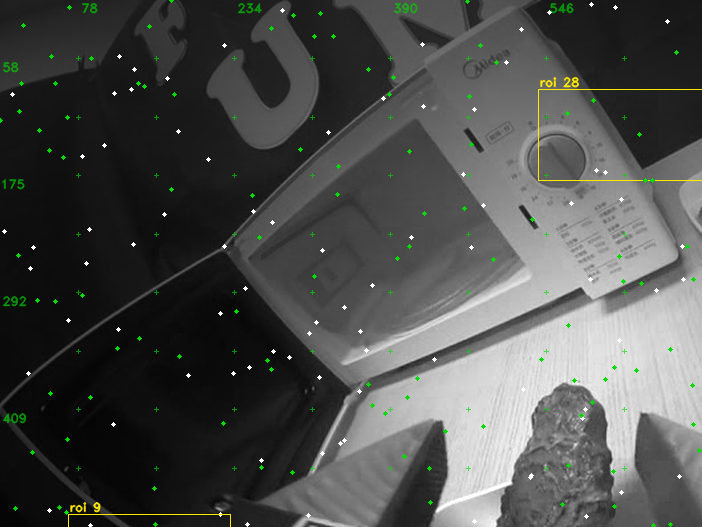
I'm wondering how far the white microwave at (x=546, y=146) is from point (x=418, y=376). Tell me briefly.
roughly 10.8 in
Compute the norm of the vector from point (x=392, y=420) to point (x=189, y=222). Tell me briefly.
36.2 in
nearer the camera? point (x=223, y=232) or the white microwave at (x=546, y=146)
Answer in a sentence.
The white microwave at (x=546, y=146) is the nearer one.
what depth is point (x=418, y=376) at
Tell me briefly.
Approximately 16.0 in.
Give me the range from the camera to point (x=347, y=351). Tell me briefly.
Looks like 18.6 in.
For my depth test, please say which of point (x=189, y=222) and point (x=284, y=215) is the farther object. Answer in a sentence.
It's point (x=189, y=222).
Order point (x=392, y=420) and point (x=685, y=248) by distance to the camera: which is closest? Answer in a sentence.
The closer one is point (x=685, y=248).
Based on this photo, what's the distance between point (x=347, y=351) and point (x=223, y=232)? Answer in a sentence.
I'd say 27.6 in.
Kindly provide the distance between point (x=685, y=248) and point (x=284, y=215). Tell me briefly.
About 13.0 in apart.
